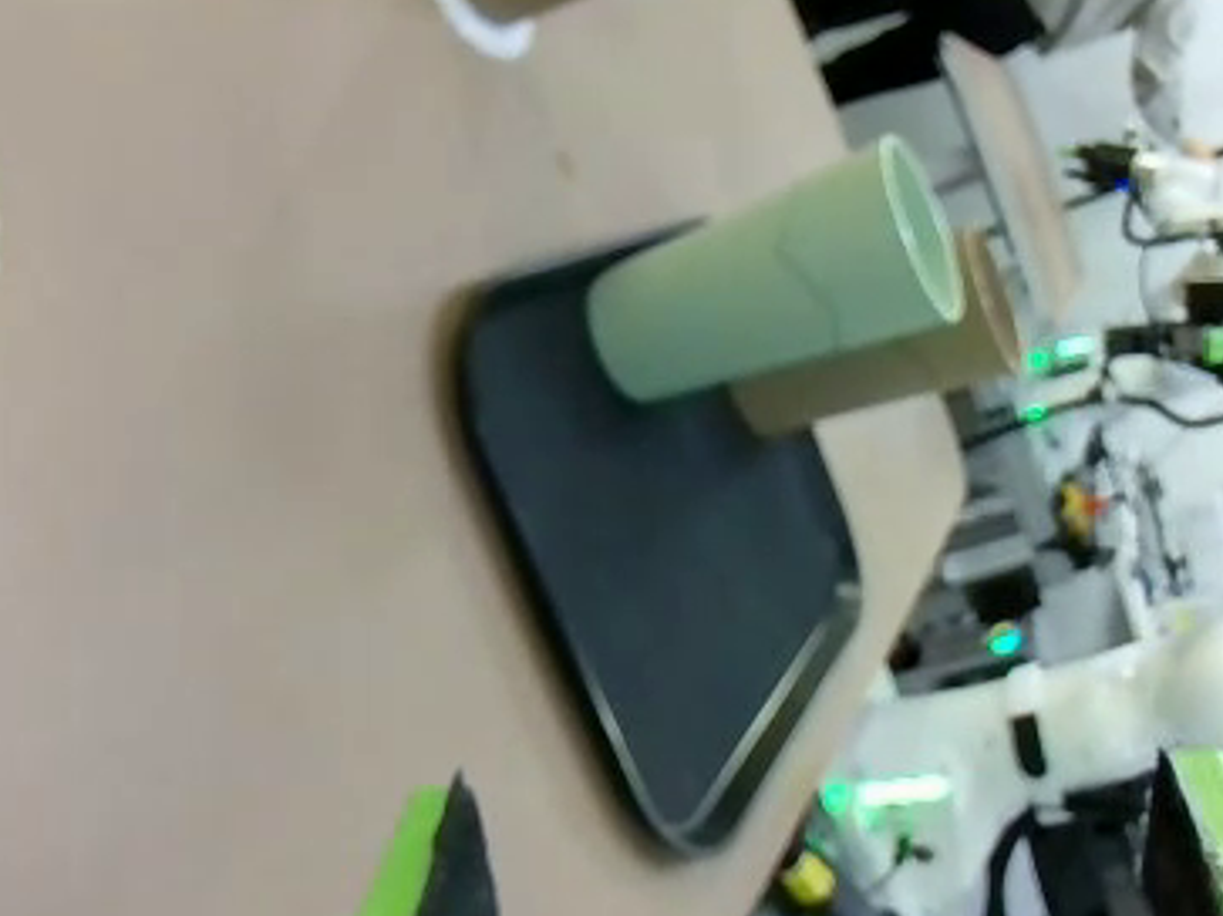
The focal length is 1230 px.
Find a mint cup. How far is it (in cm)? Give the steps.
Pixel: (840, 267)
Edges: (739, 214), (805, 358)
Span in the image = √((805 − 739)² + (358 − 214)²) = 158 px
Real span ≈ 7.0 cm
Depth = focal length × real span ÷ span in the image = 1230 × 7.0 ÷ 158 = 54.5 cm
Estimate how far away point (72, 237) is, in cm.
31.7
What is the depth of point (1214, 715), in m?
0.874
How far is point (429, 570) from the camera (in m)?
0.419
